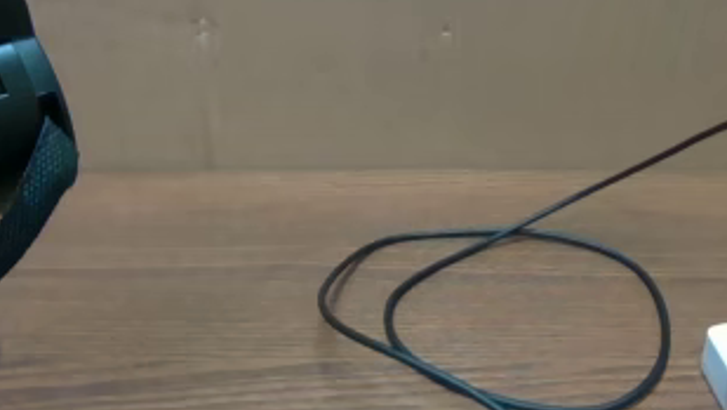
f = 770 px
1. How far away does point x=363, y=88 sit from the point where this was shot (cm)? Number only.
61.9
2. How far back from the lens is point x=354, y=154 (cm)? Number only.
64.3
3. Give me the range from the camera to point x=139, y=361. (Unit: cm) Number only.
42.2
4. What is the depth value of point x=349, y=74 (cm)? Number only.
61.5
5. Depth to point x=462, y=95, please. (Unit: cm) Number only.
61.4
